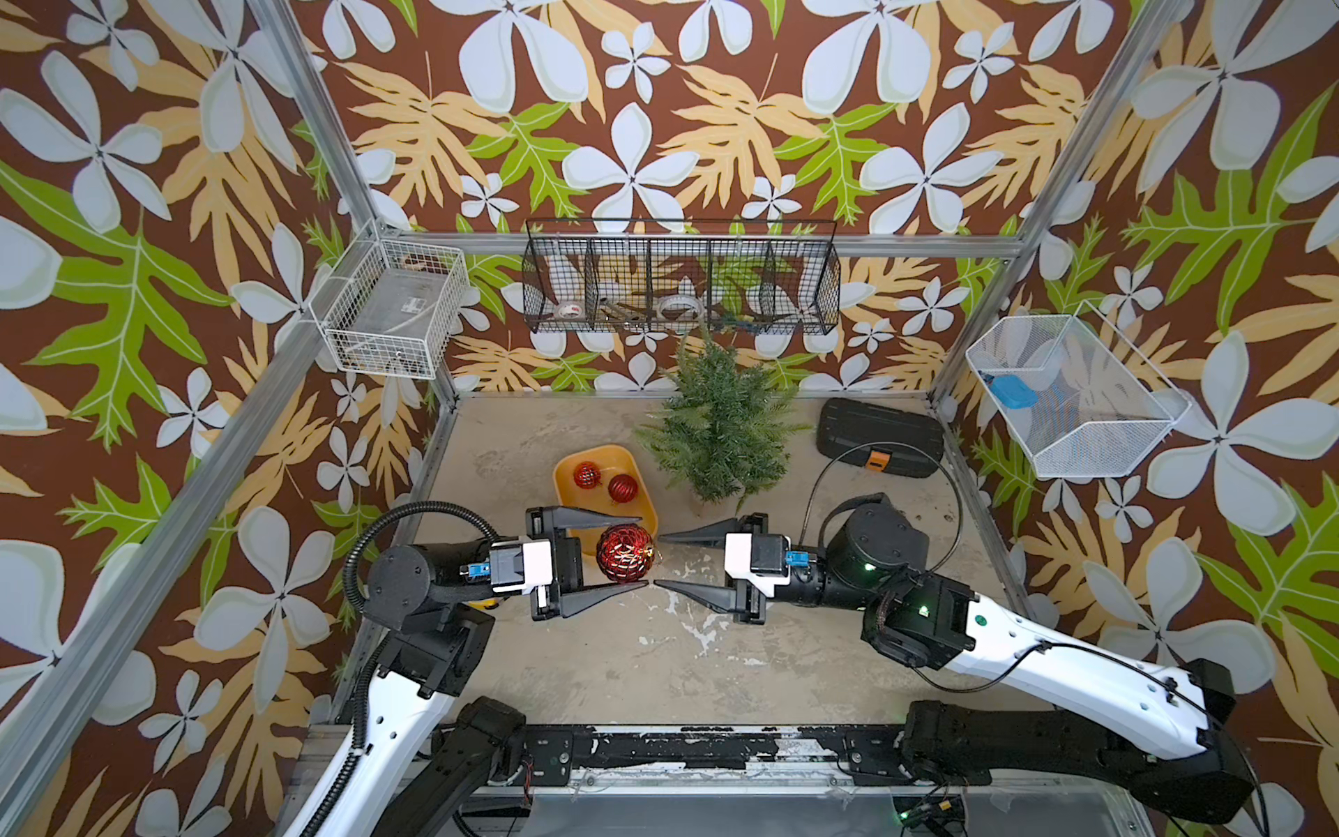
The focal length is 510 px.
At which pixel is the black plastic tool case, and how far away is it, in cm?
(845, 427), 110.1 cm
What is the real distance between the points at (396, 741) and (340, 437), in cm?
59.6
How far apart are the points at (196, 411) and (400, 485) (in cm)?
49.7
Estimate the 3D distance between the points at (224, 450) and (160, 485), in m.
0.069
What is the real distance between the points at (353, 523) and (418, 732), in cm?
56.8
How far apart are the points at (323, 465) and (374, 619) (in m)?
0.518
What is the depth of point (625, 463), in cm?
103.4
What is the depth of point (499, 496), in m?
1.051
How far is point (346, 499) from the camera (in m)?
0.875
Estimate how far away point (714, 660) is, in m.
0.847
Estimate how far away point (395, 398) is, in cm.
104.7
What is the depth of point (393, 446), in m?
1.033
